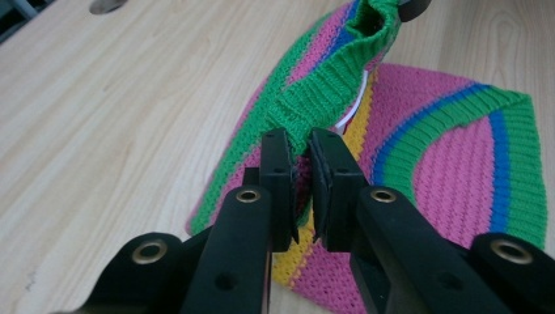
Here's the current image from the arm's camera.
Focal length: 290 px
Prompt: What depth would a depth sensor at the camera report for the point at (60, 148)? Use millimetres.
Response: 219 mm

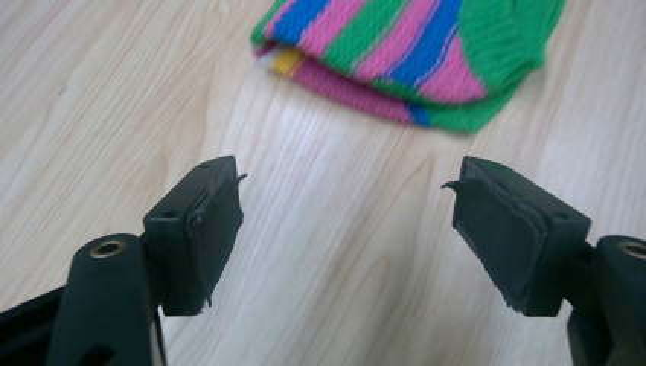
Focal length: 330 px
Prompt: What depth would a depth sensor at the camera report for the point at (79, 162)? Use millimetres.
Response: 189 mm

